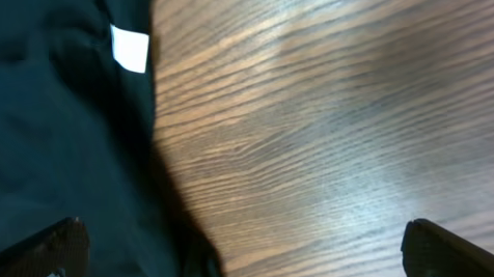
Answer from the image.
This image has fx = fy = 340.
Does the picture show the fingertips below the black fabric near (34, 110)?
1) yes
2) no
1) yes

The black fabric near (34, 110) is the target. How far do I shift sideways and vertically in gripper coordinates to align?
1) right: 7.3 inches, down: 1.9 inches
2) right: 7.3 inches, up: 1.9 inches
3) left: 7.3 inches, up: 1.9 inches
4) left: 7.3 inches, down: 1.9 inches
4) left: 7.3 inches, down: 1.9 inches

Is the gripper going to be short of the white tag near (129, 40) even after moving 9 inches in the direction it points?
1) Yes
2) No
2) No

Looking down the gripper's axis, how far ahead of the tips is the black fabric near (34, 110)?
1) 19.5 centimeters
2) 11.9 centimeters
1) 19.5 centimeters

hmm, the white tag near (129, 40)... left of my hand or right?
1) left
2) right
1) left

